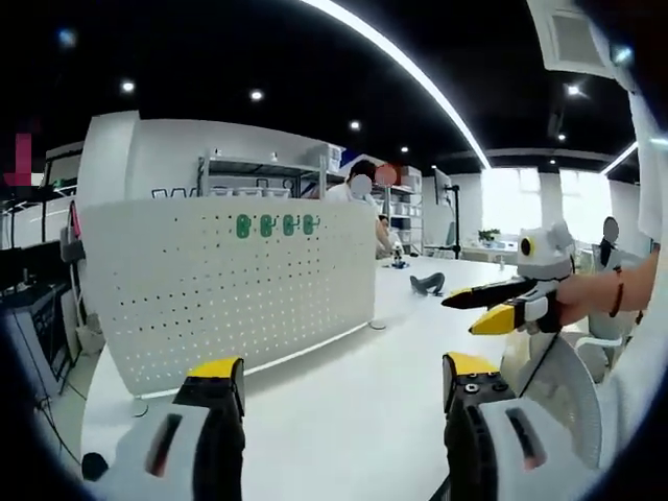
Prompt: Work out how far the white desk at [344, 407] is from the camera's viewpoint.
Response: ~0.33 m

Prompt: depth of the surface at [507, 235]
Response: ~4.07 m

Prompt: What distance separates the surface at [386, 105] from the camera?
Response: ~2.81 m

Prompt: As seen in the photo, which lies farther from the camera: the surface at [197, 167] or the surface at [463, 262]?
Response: the surface at [197, 167]

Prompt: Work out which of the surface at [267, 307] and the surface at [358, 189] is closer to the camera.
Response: the surface at [267, 307]

